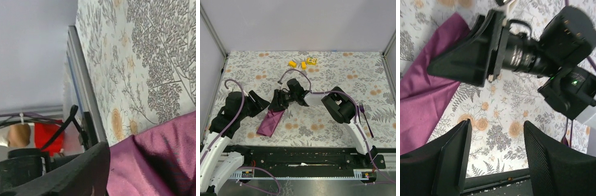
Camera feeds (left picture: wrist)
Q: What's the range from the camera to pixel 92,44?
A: 40.3cm.
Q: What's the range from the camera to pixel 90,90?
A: 45.0cm.
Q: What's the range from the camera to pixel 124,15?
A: 27.1cm.
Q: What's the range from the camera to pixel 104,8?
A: 33.2cm.
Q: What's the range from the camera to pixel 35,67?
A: 65.5cm.
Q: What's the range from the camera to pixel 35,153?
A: 39.0cm.
